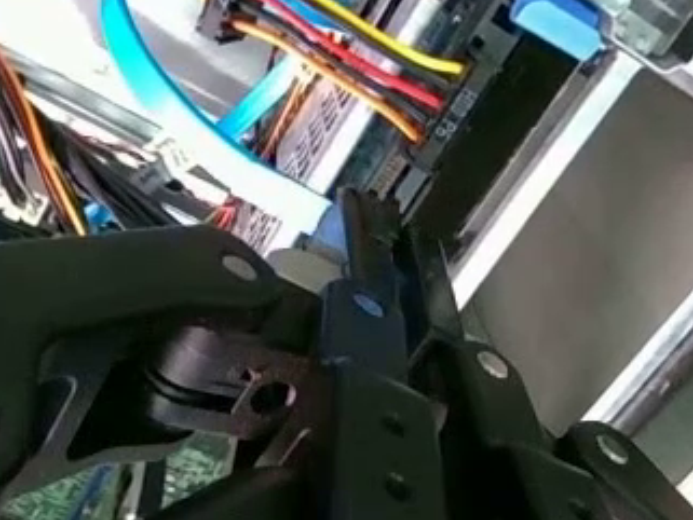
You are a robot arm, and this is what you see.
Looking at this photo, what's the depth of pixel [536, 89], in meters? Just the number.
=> 0.175
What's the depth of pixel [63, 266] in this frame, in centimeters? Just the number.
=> 9.3
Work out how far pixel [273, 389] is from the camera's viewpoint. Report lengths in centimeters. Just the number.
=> 11.3
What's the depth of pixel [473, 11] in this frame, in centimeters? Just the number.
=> 17.3
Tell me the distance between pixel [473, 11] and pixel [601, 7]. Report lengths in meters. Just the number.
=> 0.024
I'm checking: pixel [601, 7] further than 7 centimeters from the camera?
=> Yes
